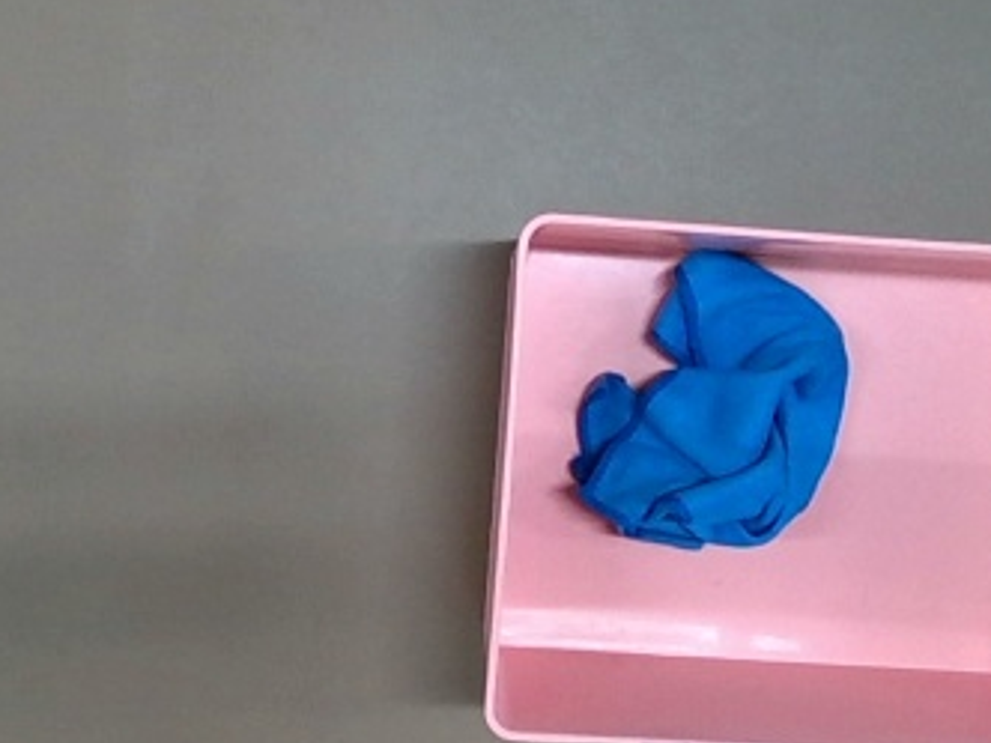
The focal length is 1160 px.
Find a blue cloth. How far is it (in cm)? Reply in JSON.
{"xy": [714, 452], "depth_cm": 57.8}
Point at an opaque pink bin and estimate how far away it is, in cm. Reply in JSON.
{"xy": [974, 601], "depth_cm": 63.0}
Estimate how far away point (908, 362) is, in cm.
61.9
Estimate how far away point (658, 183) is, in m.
0.611
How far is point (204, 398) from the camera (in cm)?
62.0
